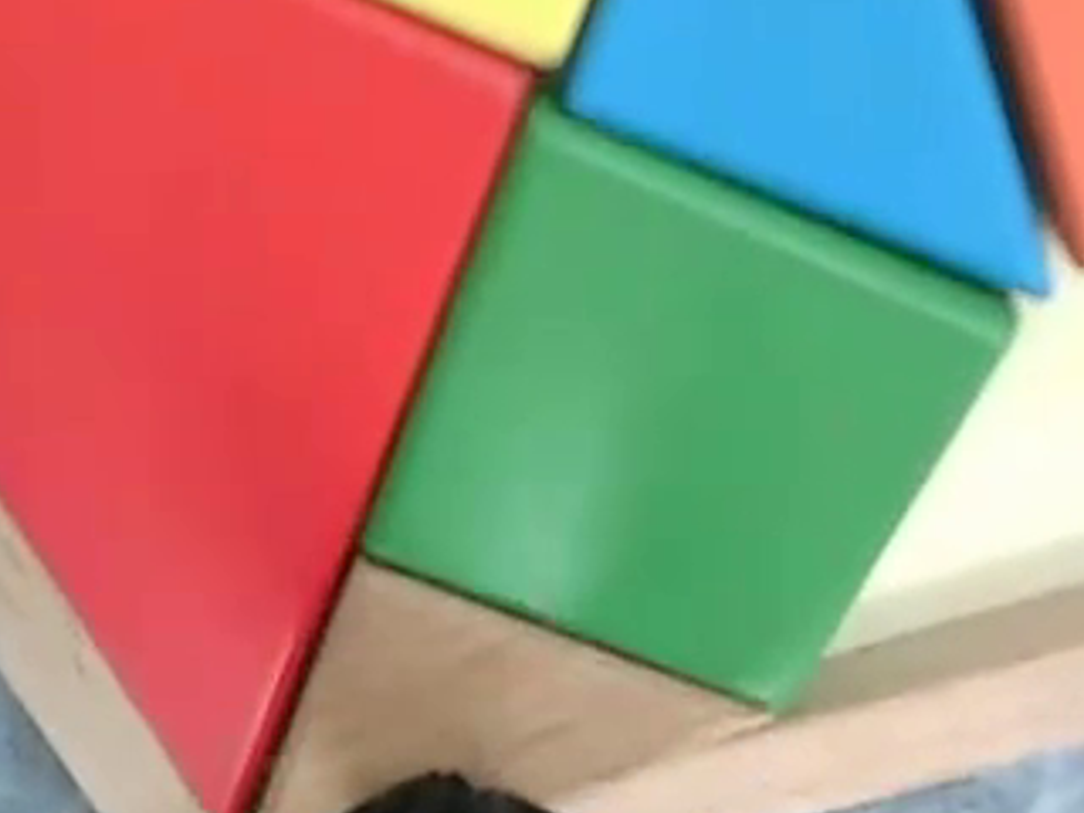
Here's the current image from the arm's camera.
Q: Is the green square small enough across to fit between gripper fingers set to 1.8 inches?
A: Yes.
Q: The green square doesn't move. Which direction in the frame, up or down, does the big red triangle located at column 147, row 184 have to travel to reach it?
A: Down.
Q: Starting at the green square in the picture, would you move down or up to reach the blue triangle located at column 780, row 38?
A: Up.
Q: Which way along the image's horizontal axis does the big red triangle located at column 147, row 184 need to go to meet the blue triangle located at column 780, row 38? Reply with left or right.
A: Right.
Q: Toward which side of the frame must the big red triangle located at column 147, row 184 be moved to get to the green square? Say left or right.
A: Right.
